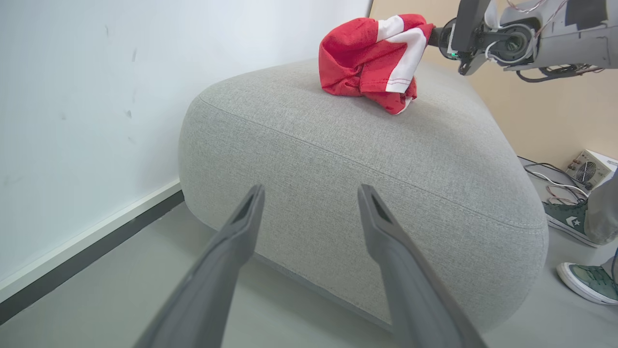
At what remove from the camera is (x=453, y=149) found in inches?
11.91

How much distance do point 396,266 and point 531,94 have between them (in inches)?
61.62

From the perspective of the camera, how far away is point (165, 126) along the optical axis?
0.466m

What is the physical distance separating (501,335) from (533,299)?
17.2 cm

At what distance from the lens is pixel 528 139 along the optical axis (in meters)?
1.222

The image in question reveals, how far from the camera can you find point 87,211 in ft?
1.263

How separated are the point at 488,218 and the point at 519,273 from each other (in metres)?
0.072

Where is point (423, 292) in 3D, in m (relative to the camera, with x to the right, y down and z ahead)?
(0.034, 0.036, 0.069)

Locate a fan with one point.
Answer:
(586,169)

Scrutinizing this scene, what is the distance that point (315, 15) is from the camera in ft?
2.703

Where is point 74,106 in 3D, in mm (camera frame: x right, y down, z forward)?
(-328, -87, 313)

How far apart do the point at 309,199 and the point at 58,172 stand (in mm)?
367

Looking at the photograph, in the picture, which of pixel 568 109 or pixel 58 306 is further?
pixel 568 109

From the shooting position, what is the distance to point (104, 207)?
410 millimetres

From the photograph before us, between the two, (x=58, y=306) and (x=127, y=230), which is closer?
(x=58, y=306)

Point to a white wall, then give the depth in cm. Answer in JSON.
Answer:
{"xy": [72, 96], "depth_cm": 30.8}

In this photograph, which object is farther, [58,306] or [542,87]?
[542,87]

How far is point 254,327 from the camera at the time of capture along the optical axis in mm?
397

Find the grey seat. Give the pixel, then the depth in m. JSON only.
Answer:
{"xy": [338, 160], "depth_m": 0.288}

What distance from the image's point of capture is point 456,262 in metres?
0.259
